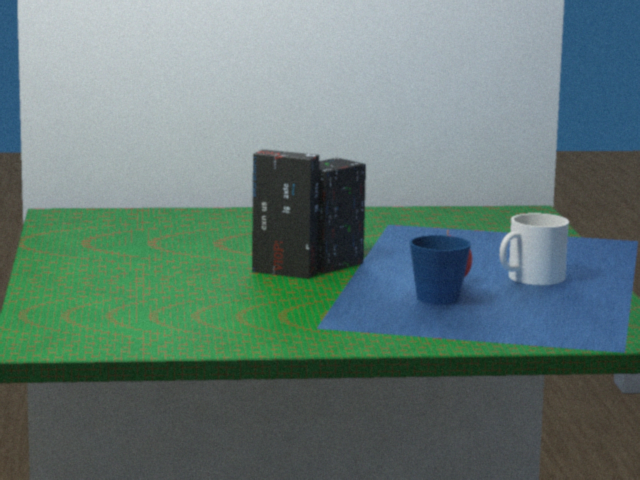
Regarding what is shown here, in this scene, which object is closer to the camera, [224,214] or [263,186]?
[263,186]

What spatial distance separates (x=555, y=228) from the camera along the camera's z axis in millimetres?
2686

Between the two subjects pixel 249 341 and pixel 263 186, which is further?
pixel 263 186

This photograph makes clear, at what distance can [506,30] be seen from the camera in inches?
124.22

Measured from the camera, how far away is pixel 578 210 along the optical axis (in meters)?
6.352

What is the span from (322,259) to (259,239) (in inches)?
4.02

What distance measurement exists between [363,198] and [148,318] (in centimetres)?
44.6

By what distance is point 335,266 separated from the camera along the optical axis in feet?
9.041

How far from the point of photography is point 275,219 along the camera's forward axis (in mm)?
2708

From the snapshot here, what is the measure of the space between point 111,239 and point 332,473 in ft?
2.316

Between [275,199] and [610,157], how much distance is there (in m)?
4.734

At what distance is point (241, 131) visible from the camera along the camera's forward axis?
3.155 meters

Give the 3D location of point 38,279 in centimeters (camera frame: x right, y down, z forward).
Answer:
(-42.4, 6.0, 268.3)

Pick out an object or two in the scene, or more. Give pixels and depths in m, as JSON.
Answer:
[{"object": "box", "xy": [285, 213], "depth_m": 2.700}, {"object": "cup", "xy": [439, 267], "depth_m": 2.568}]

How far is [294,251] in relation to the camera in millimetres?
2709

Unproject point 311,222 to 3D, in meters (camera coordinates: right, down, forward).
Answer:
(-0.013, -0.026, 2.696)

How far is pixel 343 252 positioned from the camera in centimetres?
276.3

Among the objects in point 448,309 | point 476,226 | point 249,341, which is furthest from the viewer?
point 476,226
